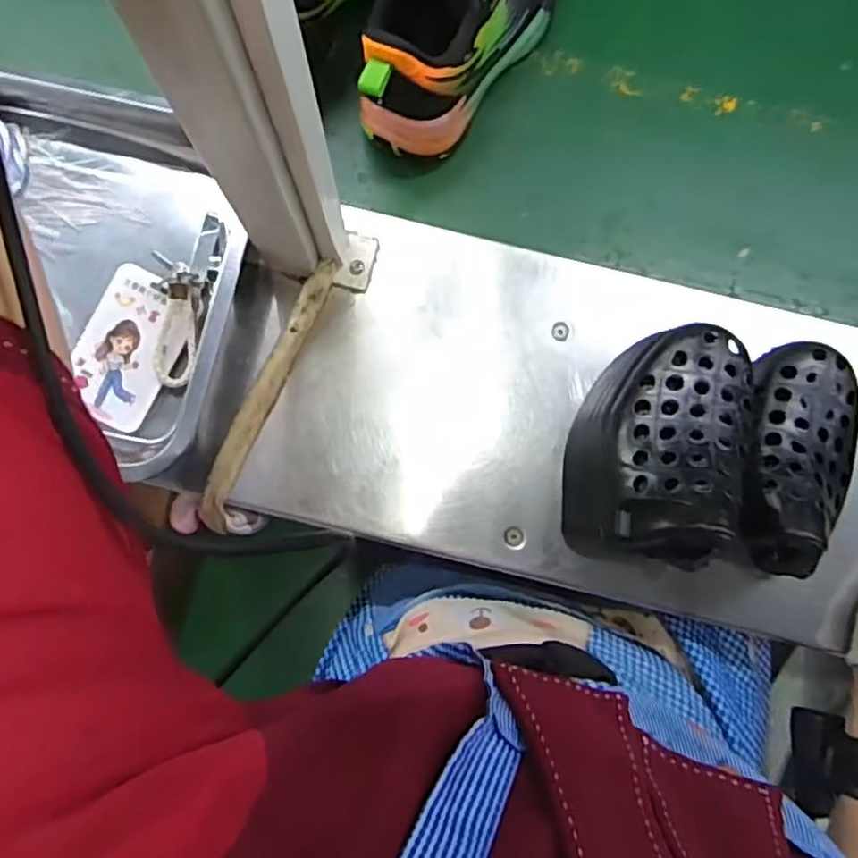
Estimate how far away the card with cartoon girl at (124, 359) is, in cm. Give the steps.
Endpoints: (161, 278), (90, 412)
Real span ≈ 11.0 cm
Apparent span = √((161 − 90)² + (412 − 278)²) = 152 px
Focal length ≈ 670 px
Distance from the camera = focal length × real span / apparent span = 670 × 11.0 / 152 = 48.5 cm
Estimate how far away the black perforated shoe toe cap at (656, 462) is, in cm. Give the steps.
Endpoints: (692, 323), (692, 570)
Real span ≈ 15.7 cm
Apparent span = 570 − 323 = 247 px
Distance from the camera = focal length × real span / apparent span = 670 × 15.7 / 247 = 42.6 cm
